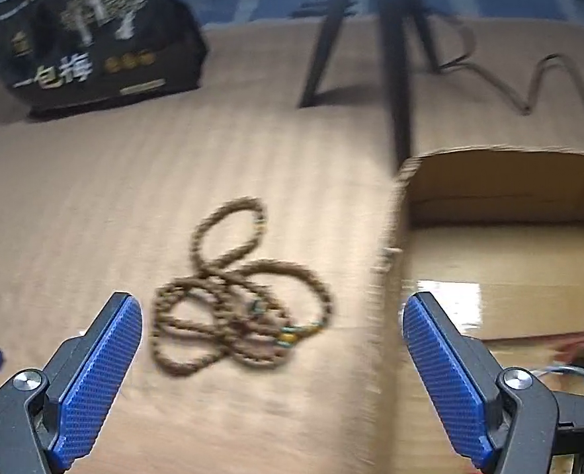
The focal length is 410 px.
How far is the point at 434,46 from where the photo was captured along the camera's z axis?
0.988 ft

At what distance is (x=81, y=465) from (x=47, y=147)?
328mm

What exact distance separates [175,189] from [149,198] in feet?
0.07

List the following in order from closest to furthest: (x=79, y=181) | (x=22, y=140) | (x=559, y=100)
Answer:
(x=559, y=100) < (x=79, y=181) < (x=22, y=140)

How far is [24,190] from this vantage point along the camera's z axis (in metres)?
0.35

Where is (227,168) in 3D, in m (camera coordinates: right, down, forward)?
(-0.051, -0.054, 0.313)

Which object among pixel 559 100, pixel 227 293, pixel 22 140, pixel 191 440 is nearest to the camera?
pixel 191 440

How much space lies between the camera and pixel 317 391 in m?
0.21

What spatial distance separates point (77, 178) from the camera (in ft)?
1.13

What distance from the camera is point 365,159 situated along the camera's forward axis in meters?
0.29

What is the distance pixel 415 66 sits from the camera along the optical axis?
0.34 metres

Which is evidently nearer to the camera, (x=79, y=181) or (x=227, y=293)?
(x=227, y=293)

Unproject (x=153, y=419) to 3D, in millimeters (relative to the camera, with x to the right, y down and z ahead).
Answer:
(-82, 114, 221)

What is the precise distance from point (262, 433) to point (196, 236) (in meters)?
0.14

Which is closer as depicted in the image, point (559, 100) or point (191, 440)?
point (191, 440)

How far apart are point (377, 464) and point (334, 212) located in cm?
16.8

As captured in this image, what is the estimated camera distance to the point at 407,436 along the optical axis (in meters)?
0.19

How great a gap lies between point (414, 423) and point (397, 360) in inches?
1.45

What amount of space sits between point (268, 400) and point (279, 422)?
0.048 feet

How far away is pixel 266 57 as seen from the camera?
0.38m

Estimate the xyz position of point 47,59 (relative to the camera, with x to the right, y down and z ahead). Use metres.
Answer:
(-0.257, -0.180, 0.341)

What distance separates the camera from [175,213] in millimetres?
298

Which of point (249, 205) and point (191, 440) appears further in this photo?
point (249, 205)
